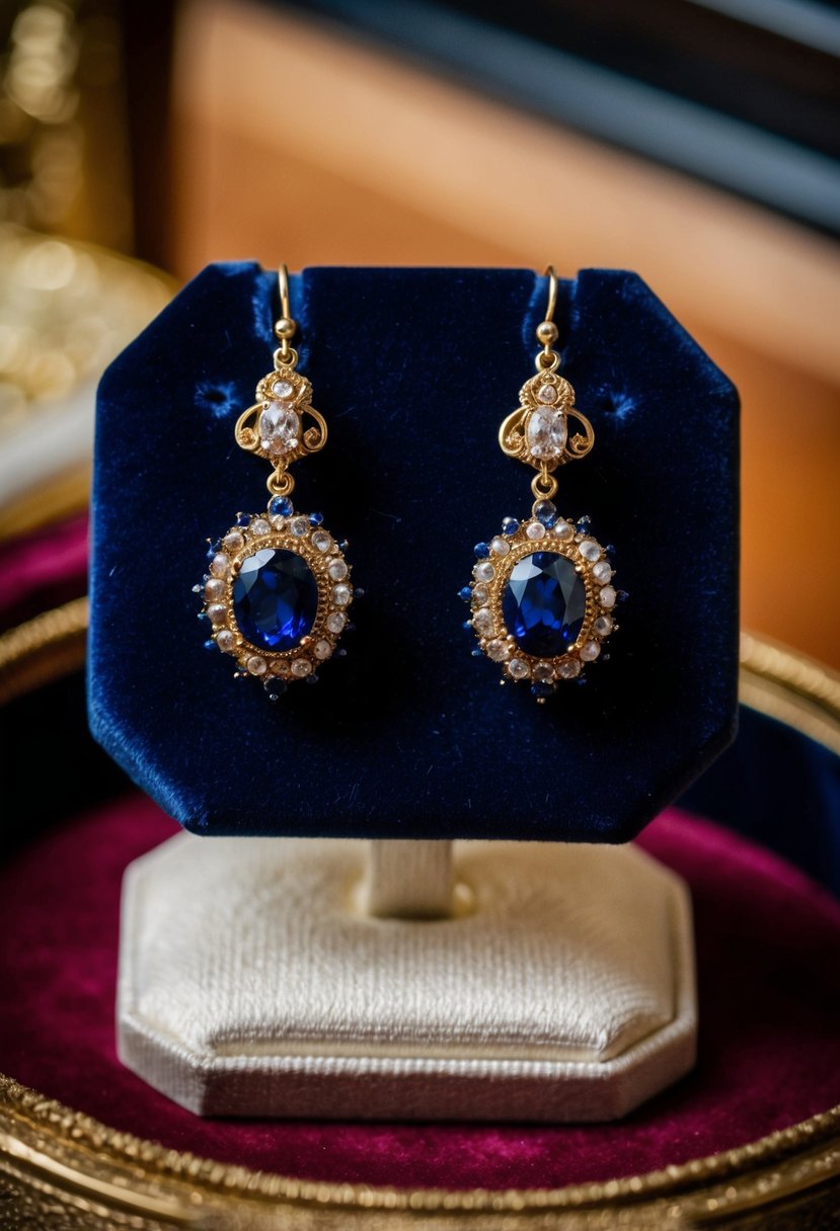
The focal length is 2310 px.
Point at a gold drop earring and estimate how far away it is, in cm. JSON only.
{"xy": [542, 549], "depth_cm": 21.3}
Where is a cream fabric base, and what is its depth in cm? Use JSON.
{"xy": [399, 986], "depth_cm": 22.2}
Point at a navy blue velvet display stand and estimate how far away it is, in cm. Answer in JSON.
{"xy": [414, 559], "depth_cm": 21.9}
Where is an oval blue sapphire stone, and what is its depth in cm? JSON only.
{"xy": [544, 604], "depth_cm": 21.3}
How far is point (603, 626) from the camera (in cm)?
21.3
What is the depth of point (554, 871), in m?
0.238
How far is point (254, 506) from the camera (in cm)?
21.9
